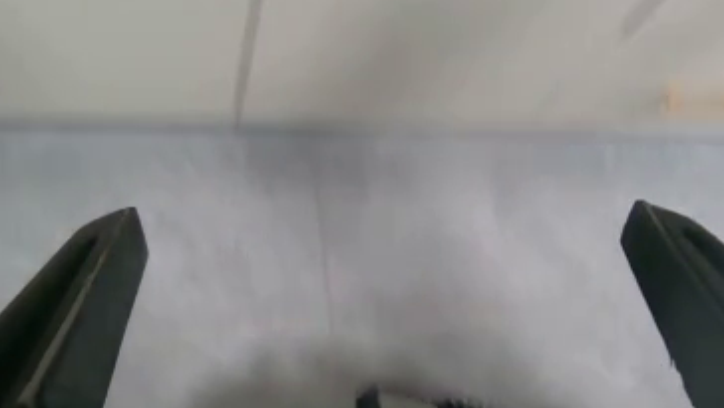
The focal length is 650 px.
The distance from the camera to the point at x=319, y=289 is 86.4 centimeters.
The distance of the point at x=510, y=102 from the point at x=583, y=108 is about 12.6 centimeters.
The point at x=319, y=289 and the point at x=110, y=146 are 33.7 centimeters apart.
The camera sees the point at x=78, y=166 at a depth of 83.0 centimeters.
Between the point at x=396, y=331 and the point at x=657, y=100, the distance is 48.8 centimeters.
The distance from the camera to the point at x=583, y=108 is 91.5 centimeters.
Seen from the camera, the point at x=510, y=102 lies at a depth of 86.0 centimeters.
